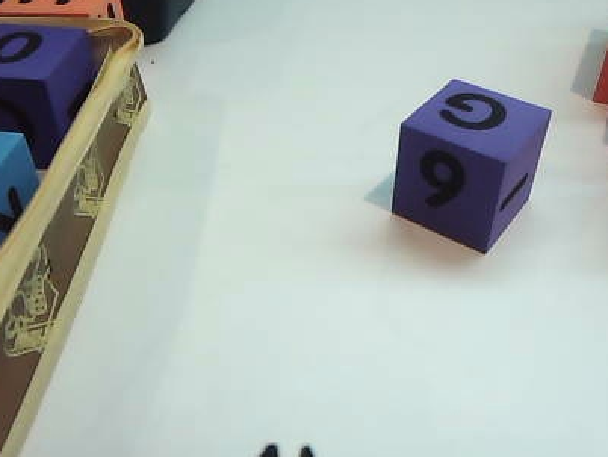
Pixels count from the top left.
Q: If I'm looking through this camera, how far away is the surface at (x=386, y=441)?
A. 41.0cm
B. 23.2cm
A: B
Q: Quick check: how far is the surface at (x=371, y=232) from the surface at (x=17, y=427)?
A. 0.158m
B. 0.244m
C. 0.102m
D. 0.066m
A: A
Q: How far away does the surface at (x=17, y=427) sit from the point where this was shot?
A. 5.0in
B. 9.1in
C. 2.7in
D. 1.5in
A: B
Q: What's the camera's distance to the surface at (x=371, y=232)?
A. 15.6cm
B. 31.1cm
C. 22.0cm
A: B
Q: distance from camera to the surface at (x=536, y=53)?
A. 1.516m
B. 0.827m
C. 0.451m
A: C
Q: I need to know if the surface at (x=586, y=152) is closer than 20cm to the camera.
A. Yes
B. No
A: B
